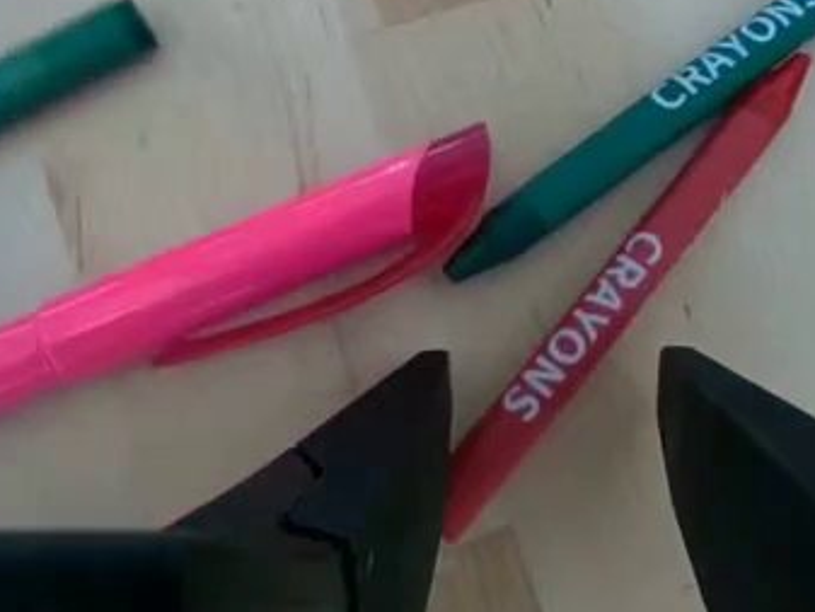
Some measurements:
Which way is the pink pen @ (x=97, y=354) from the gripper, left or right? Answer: left
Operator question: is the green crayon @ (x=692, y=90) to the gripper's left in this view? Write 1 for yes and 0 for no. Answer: 0
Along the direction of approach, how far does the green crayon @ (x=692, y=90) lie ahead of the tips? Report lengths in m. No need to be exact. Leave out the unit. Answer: 0.02
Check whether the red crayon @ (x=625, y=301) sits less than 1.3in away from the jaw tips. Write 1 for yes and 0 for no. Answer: 1
